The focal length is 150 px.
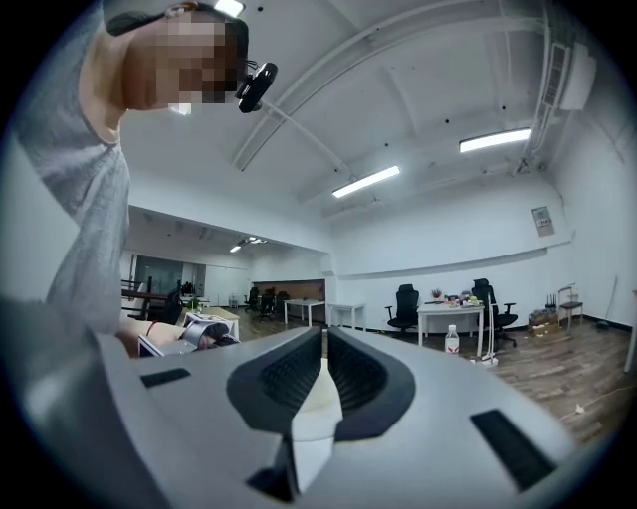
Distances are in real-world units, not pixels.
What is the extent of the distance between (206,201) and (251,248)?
176.32 inches

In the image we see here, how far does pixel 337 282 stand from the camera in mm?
3933

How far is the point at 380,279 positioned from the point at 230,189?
353.1cm

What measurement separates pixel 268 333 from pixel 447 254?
418.0 cm

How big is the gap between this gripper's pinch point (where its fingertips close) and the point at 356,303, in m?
3.53

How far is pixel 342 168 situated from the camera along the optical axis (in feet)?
8.10

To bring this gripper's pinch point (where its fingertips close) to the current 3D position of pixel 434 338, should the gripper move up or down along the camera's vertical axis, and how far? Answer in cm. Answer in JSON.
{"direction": "down", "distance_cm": 157.7}

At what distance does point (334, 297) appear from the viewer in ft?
12.60

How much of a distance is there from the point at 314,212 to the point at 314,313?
297.9cm

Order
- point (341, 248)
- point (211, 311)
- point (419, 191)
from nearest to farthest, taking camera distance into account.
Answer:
point (211, 311) → point (419, 191) → point (341, 248)

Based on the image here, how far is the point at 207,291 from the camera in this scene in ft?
16.18

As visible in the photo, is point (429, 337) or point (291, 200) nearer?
point (429, 337)

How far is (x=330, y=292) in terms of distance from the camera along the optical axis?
3.95 m

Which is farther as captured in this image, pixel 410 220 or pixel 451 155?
pixel 410 220

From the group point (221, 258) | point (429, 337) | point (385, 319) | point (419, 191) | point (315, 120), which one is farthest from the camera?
point (221, 258)

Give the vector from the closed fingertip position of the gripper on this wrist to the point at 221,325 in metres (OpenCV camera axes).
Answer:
(-0.162, 0.066, 0.095)

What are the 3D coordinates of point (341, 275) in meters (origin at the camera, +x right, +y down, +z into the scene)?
(0.431, 0.607, 3.877)

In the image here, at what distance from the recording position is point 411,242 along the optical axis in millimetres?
2852

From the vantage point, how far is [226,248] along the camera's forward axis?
5.61 m

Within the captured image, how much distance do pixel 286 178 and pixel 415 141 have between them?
243.9 centimetres

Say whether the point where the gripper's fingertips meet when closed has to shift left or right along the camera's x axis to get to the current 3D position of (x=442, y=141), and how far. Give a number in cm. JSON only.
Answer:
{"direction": "right", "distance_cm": 172.4}

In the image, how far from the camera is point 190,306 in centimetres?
141.2

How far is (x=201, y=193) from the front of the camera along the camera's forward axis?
184.2 cm

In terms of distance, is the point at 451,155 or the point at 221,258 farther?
the point at 221,258

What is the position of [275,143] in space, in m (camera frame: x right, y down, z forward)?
(-0.800, -1.741, 2.018)

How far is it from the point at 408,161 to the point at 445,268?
2.12 meters

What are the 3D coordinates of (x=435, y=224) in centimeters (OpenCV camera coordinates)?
(217.4, -56.5, 255.8)
